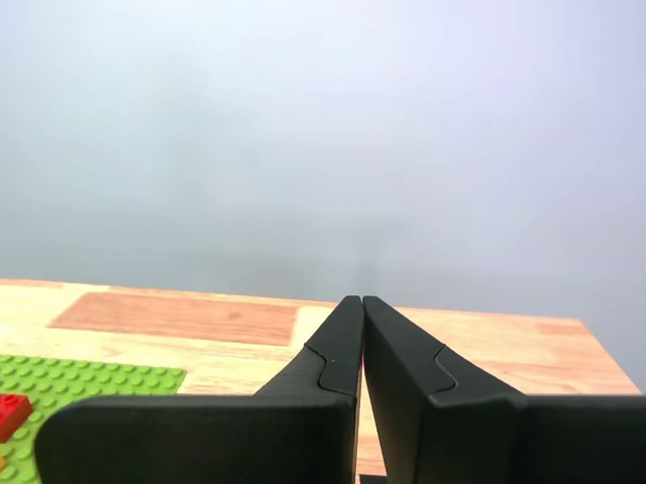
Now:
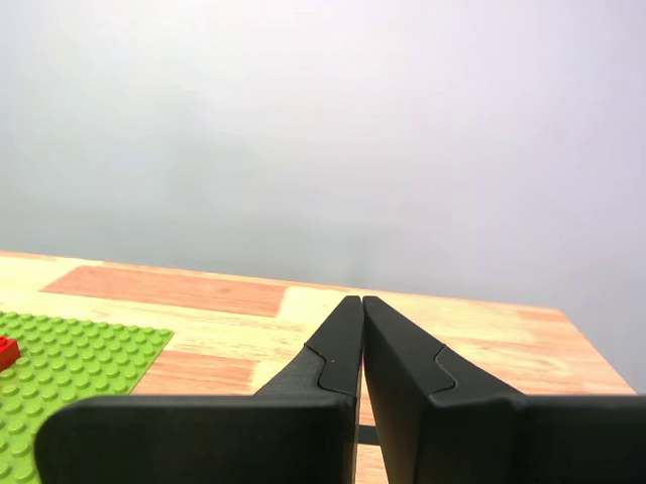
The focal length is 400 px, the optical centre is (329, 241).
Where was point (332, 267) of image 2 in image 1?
[341, 260]
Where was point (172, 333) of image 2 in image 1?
[184, 372]
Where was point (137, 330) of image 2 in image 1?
[149, 370]
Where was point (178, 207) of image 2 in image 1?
[181, 205]
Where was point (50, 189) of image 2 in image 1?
[51, 192]
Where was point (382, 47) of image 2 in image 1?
[385, 31]
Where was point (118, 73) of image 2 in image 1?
[110, 69]
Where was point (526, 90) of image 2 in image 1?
[540, 70]
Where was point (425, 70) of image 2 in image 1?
[432, 53]
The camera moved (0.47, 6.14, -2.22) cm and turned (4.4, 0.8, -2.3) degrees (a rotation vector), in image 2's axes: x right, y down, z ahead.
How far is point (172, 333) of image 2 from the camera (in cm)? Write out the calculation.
In image 1: (184, 372)
Lens distortion: small
Without the rotation = (184, 372) rotated by (-4.4, -0.8, 2.3) degrees = (167, 401)
Shift in y = 401 − 333 = 68 px
Pixels from centre = 401 − 241 = 160 px
Depth = (focal length × move down − pixels from centre × move ahead) / shift = (400 × 6.14 − 160 × (-2.22)) / 68 = (2456 − (-355.2)) / 68 = 2811.2 / 68 = 41.3 cm
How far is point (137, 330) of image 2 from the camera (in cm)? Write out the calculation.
In image 1: (149, 370)
Lens distortion: small
Without the rotation = (149, 370) rotated by (-4.4, -0.8, 2.3) degrees = (131, 398)
Shift in y = 398 − 330 = 68 px
Pixels from centre = 398 − 241 = 157 px
Depth = (focal length × move down − pixels from centre × move ahead) / shift = (400 × 6.14 − 157 × (-2.22)) / 68 = (2456 − (-348.54)) / 68 = 2804.54 / 68 = 41.2 cm
